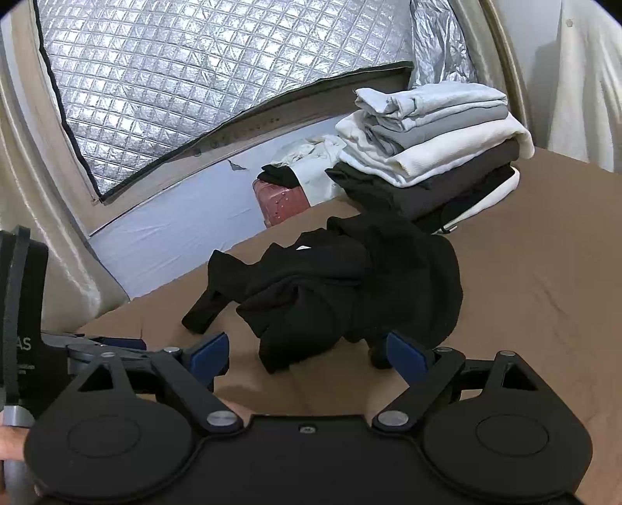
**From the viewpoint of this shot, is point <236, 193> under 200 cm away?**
yes

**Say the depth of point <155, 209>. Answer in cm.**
102.7 cm

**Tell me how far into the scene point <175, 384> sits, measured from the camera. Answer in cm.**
6.9 cm

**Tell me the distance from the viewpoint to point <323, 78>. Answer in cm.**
80.8 cm

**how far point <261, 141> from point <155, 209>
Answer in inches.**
19.5 in

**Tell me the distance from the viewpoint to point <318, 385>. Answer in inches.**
12.6 in

